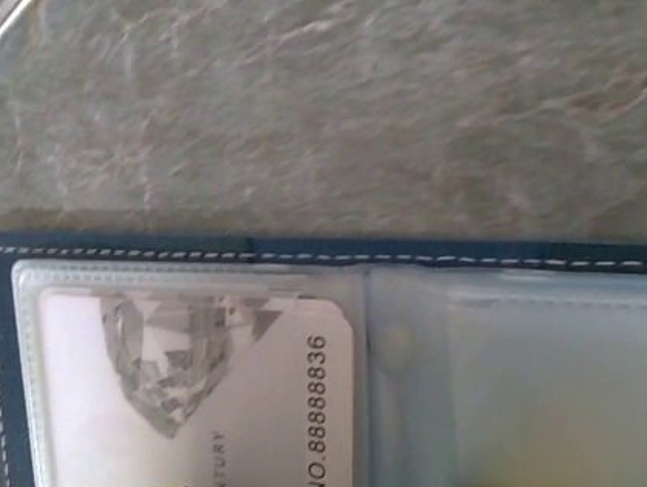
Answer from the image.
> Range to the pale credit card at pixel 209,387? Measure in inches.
It's roughly 3.9 inches from the lens.
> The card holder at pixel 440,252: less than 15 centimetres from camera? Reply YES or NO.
YES.
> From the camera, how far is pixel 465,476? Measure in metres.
Its depth is about 0.088 metres.
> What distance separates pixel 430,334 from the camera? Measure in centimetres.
Its depth is about 8.9 centimetres.
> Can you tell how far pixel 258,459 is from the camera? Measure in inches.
Close to 3.8 inches.
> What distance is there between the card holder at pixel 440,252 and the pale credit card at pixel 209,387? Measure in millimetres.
roughly 44 millimetres
